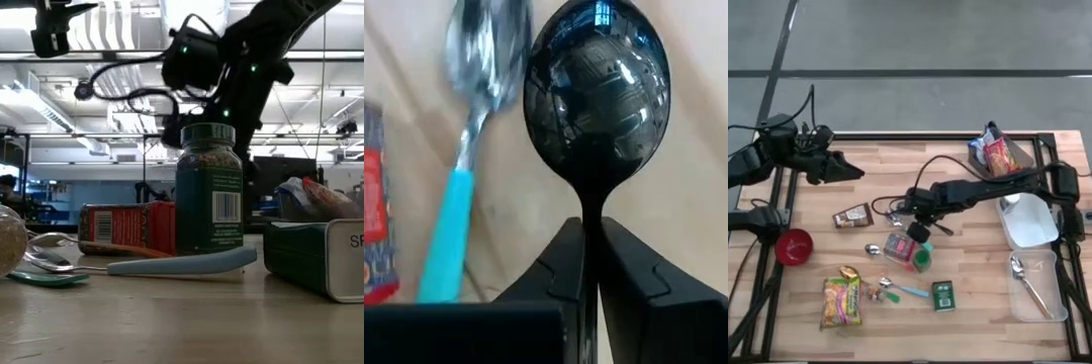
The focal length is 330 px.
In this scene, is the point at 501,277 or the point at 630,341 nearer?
the point at 630,341

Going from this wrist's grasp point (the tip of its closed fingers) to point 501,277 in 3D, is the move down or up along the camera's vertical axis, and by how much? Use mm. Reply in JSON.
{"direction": "down", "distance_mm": 23}

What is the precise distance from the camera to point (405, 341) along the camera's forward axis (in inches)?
1.47

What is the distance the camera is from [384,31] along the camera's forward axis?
0.154 metres

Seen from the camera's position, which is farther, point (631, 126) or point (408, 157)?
point (408, 157)

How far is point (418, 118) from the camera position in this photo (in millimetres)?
150

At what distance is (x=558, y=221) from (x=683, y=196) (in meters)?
0.054

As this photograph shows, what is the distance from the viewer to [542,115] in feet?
0.311

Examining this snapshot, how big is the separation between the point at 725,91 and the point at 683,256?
0.241 ft

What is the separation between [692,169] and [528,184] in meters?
0.071

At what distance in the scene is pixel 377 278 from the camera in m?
0.130

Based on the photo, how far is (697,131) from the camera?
5.44 inches

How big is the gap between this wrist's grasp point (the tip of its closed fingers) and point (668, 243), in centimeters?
4.6

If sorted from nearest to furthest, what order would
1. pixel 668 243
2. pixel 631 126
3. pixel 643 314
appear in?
pixel 643 314 < pixel 631 126 < pixel 668 243

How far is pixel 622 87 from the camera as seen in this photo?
0.290 feet

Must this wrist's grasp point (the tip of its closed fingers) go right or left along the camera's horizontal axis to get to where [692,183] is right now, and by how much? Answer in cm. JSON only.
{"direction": "right", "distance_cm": 4.6}

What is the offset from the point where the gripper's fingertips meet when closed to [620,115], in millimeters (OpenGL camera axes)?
(3, 36, 19)

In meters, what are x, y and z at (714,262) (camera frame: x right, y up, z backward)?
(0.071, -0.034, -0.135)

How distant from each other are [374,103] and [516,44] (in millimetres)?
67

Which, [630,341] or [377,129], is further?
[377,129]

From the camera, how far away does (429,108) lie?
0.150m

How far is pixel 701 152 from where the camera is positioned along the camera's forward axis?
138mm

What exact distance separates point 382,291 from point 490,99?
88 mm

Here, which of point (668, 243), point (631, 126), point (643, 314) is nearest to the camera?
point (643, 314)

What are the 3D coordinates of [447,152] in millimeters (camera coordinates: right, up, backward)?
(-43, 13, -148)

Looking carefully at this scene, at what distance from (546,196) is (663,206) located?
5.0cm

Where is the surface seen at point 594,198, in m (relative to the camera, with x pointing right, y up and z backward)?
(0.015, -0.005, -0.098)
